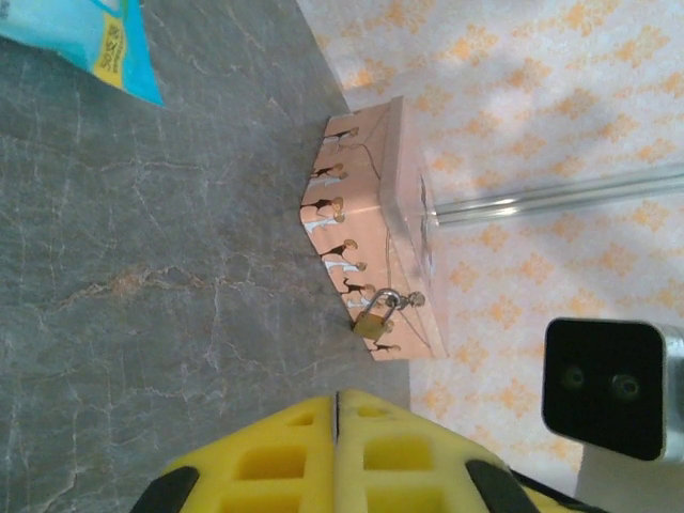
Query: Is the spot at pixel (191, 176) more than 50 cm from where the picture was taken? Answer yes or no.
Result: No.
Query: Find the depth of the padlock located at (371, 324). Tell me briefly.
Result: Approximately 42.9 cm.
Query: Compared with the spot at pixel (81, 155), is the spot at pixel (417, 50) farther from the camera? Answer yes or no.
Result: Yes.
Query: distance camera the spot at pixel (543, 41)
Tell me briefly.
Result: Estimated at 49.5 cm.
